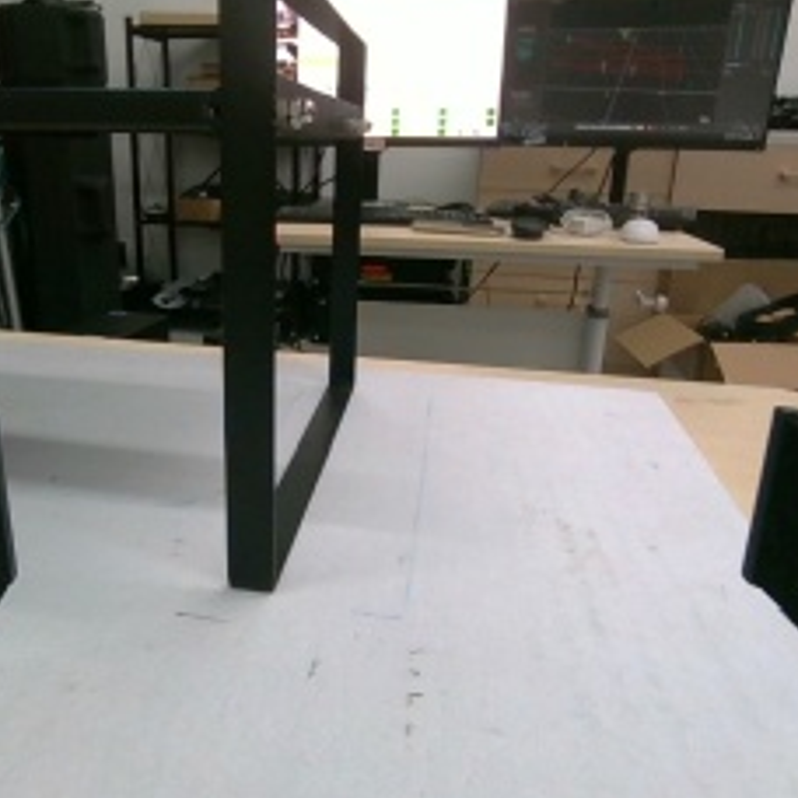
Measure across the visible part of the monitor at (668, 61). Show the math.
Real size ≈ 50.3 cm
Opposite edges: (505, 61), (778, 61)
Apparent size = 778 - 505 = 273 px
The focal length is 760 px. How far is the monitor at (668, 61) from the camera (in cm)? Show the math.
Depth = focal length × real size / apparent size = 760 × 50.3 / 273 = 140.0 cm
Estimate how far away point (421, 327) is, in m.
1.892
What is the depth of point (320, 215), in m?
1.515
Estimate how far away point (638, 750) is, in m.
0.176
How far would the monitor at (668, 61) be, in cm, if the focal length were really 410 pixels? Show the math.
Depth = focal length × real size / apparent size = 410 × 50.3 / 273 = 75.5 cm
